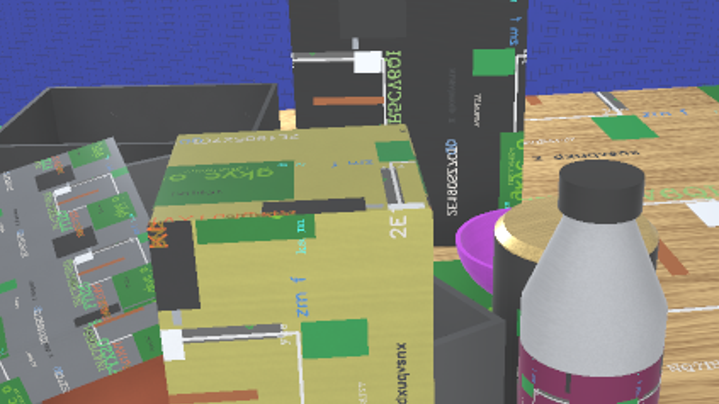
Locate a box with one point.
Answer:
(301,384)

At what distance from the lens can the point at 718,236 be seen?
0.70 m

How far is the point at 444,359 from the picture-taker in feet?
1.45

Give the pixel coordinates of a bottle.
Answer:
(588, 386)

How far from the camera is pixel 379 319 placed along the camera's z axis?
0.27 metres

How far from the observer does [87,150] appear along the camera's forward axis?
1.705 feet

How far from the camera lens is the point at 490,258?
658 mm

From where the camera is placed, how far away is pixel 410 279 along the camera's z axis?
26.0 centimetres

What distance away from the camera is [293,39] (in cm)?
65.1

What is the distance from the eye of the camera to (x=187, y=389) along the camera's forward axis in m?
0.27
